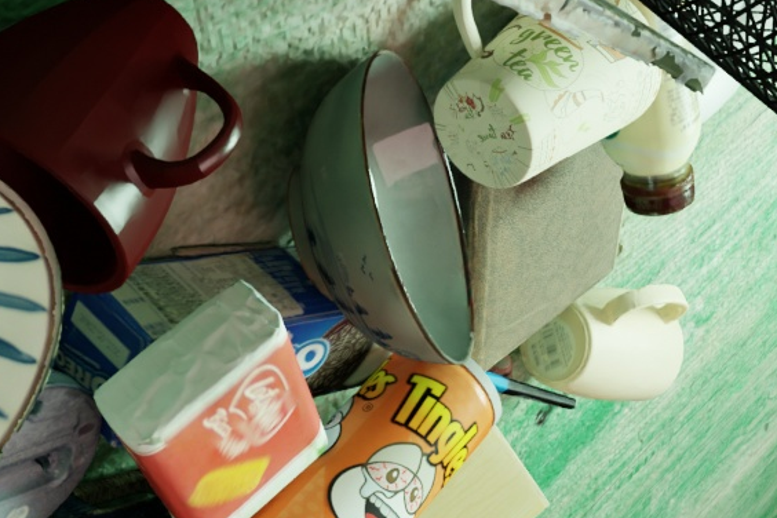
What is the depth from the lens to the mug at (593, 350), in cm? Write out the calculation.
Opposite edges: (519, 348), (684, 348)
Physical span across the view ~ 11.7 cm
Apparent span = 684 - 519 = 165 px
Focal length ~ 1260 px
Distance from the camera = focal length * physical span / apparent span = 1260 * 11.7 / 165 = 89.3 cm
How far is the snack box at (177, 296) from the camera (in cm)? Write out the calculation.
Opposite edges: (59, 347), (382, 353)
Physical span across the view ~ 15.5 cm
Apparent span = sqrt((382 - 59)**2 + (353 - 347)**2) = 323 px
Distance from the camera = focal length * physical span / apparent span = 1260 * 15.5 / 323 = 60.5 cm
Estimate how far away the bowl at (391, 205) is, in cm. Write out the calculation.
Opposite edges: (383, 51), (419, 360)
Physical span across the view ~ 14.3 cm
Apparent span = sqrt((419 - 383)**2 + (360 - 51)**2) = 311 px
Distance from the camera = focal length * physical span / apparent span = 1260 * 14.3 / 311 = 57.9 cm
